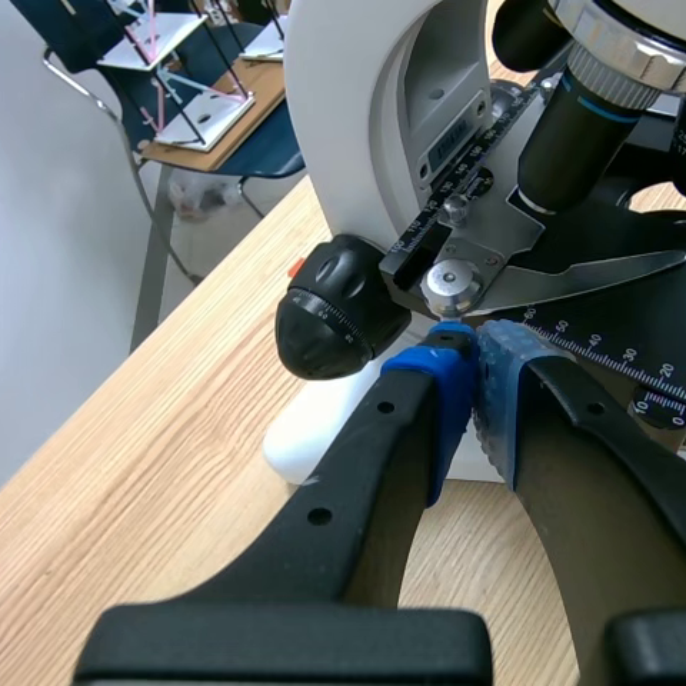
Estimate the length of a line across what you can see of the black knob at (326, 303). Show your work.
True size ≈ 4.7 cm
Edge pixels: (298, 274), (377, 354)
Size in the image = √((377 - 298)² + (354 - 274)²) = 112 px
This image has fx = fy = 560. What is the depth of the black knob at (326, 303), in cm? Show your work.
Distance from the camera = focal length × true size / size in the image = 560 × 4.7 / 112 = 23.5 cm
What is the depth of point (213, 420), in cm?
38.4
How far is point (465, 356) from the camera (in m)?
0.120
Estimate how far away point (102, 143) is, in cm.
130.3
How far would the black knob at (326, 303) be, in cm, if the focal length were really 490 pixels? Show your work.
Distance from the camera = focal length × true size / size in the image = 490 × 4.7 / 112 = 20.6 cm
